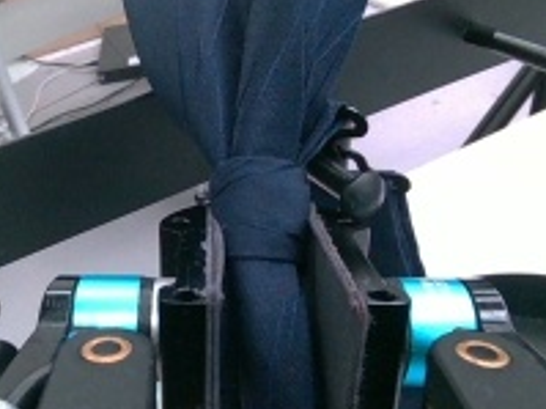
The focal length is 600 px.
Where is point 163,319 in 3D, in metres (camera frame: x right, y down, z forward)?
(-0.014, 0.015, 0.074)

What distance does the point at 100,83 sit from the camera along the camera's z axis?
210.2 cm

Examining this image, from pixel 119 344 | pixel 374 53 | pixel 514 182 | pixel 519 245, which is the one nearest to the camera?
pixel 119 344

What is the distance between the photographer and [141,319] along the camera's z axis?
0.254ft

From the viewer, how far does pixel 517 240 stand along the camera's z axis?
14.20 inches

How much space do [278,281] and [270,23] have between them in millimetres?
41

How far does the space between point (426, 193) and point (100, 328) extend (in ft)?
1.234

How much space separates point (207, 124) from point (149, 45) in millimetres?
19

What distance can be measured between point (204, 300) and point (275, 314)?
16 millimetres

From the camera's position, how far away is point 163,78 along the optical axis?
0.103 meters

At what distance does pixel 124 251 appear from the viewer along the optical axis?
141.5 centimetres

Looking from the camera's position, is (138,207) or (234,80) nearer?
(234,80)

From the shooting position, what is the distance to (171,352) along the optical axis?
0.075 metres

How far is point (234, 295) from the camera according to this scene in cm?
9.0

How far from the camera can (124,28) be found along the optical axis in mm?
2362

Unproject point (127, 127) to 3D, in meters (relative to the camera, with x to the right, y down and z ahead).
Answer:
(-0.028, -0.015, 0.114)

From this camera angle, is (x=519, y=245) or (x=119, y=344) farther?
(x=519, y=245)
